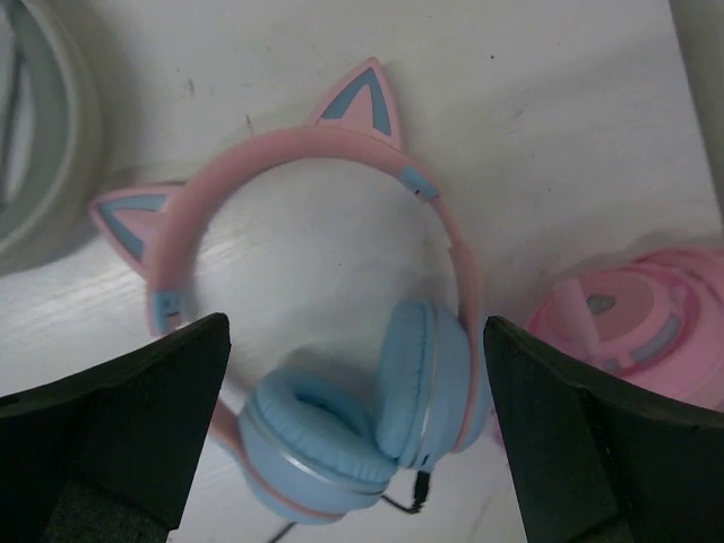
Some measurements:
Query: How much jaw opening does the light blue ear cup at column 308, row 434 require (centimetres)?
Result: 8.1 cm.
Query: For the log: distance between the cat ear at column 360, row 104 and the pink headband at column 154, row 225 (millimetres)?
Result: 127 mm.
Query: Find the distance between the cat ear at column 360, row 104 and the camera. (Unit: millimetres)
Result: 233 mm.
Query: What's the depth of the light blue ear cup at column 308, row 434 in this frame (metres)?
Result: 0.210 m.
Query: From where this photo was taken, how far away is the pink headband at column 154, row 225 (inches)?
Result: 9.2 in.
